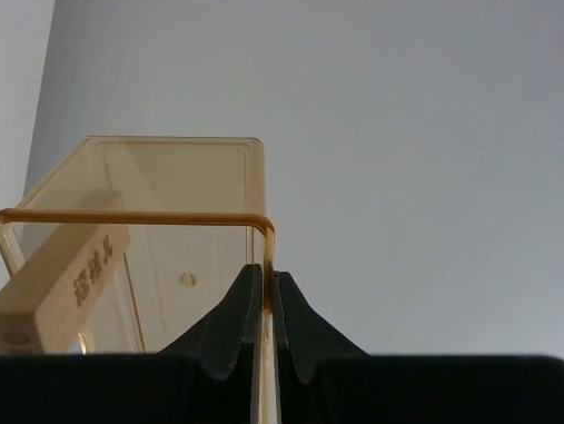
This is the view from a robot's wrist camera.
1. i need the depth for pixel 307,91
(Unit: millimeters) Leave out the unit.
543
2. Tell me if pixel 413,109 is nearer to the camera than 400 mm. Answer yes or no.
no
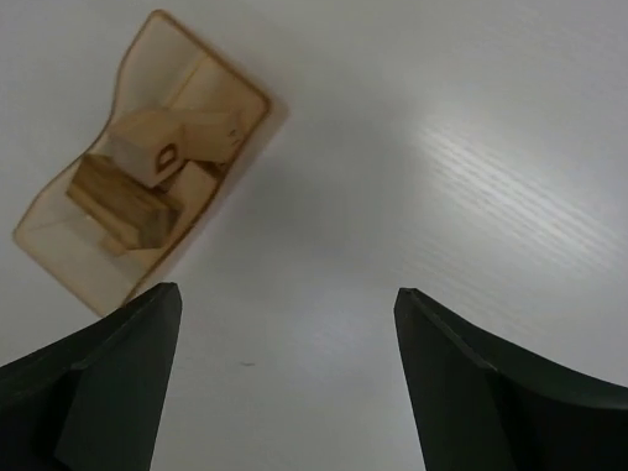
3. i need the depth for pixel 409,268
(Unit: millimeters) Leave out the unit.
311
4. Tell me if pixel 282,286 is nearer to the camera than 160 mm. Answer yes or no.
no
